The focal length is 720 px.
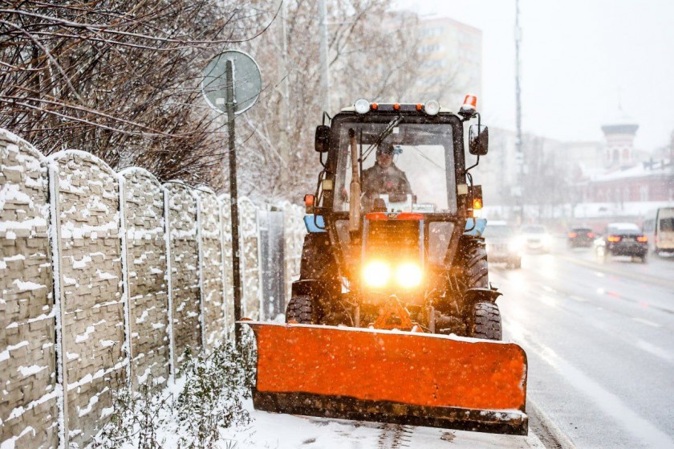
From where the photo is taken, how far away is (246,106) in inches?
295

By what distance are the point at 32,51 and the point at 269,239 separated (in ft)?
23.7

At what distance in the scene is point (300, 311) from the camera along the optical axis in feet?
22.2

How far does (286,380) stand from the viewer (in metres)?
5.92

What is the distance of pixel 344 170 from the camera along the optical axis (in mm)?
7527

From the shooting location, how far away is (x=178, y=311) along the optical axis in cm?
768

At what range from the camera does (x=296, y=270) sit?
16.5 meters

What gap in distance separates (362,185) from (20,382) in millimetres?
4042

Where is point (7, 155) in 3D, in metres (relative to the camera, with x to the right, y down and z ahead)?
(-1.88, -0.39, 4.12)

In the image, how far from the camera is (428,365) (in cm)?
565

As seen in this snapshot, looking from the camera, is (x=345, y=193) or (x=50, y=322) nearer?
(x=50, y=322)

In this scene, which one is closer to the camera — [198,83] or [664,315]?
[198,83]

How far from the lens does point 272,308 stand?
41.9 feet

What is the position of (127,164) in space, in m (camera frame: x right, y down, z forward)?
(-2.25, -0.65, 7.76)

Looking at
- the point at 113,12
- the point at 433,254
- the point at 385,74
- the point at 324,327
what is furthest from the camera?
the point at 385,74

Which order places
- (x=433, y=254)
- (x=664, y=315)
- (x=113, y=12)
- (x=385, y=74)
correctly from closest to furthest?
(x=113, y=12), (x=433, y=254), (x=664, y=315), (x=385, y=74)

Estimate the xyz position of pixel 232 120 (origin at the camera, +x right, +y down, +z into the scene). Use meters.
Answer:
(-1.08, -1.07, 7.43)

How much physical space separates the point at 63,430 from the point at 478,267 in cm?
404

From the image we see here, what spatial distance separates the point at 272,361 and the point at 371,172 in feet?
7.67

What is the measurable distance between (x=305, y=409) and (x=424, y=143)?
122 inches

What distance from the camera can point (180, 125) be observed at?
7.72m

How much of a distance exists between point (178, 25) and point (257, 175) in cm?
1166

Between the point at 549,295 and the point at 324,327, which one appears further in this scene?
the point at 549,295
